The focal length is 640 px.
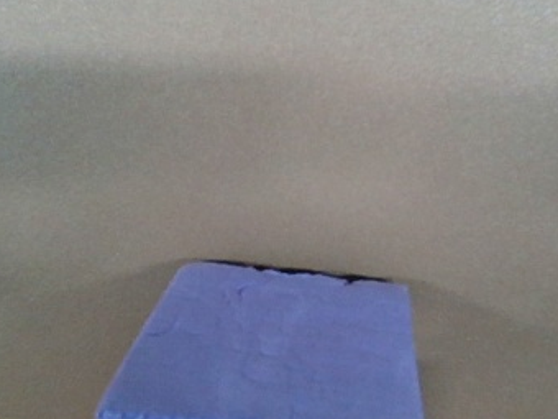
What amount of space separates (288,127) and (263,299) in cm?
4.3

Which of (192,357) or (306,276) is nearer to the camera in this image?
(192,357)

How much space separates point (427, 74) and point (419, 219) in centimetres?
3.6

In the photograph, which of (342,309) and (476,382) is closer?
(342,309)

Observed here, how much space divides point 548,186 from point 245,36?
8.4cm

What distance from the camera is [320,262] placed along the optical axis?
16.7 centimetres

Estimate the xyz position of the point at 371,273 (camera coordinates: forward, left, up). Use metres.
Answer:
(0.167, -0.025, -0.017)

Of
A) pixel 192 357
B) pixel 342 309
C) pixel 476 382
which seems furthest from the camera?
pixel 476 382

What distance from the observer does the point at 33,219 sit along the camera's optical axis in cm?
17.1

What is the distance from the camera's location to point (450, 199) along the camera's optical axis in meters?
0.159

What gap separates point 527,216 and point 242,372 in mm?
83

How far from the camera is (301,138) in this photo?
0.159 meters

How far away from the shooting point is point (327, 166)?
0.525 feet

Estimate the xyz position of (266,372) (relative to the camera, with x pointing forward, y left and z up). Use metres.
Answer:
(0.128, 0.002, -0.033)

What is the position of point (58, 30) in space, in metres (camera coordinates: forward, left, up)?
(0.157, 0.053, 0.043)

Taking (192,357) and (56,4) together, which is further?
(56,4)

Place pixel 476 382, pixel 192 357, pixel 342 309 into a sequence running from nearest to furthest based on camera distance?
pixel 192 357 → pixel 342 309 → pixel 476 382

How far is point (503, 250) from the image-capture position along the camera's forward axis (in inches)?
6.37

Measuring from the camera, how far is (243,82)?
0.512ft

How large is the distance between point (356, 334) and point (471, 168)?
0.168ft

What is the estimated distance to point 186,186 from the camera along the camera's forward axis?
165 millimetres

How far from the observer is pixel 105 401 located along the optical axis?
0.118 meters

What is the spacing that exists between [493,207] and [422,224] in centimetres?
1.8
